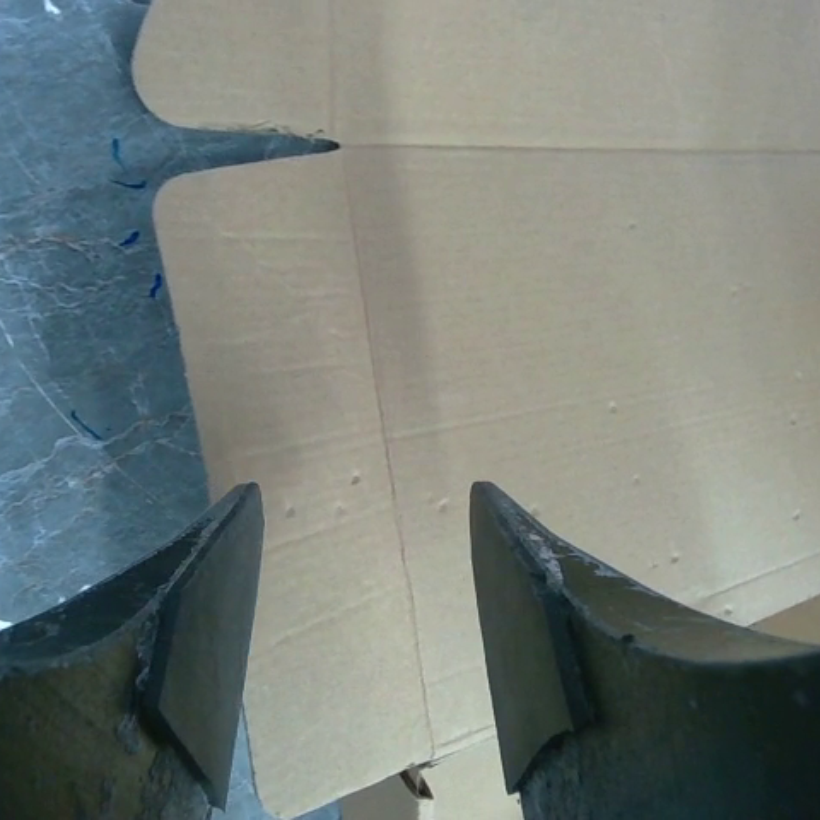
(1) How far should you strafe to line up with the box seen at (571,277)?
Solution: 69 mm to the right
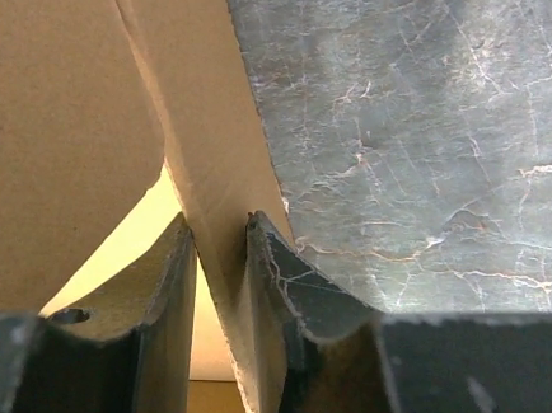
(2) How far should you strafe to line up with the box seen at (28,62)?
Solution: 32 mm to the left
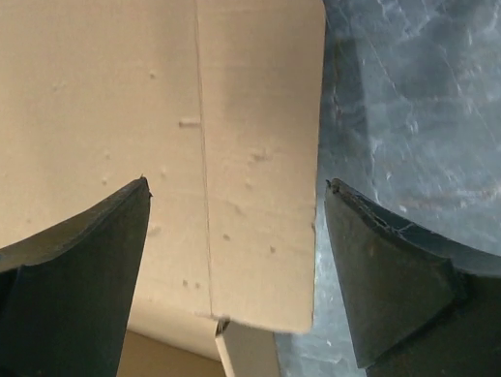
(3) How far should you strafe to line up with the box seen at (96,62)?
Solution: 76 mm to the left
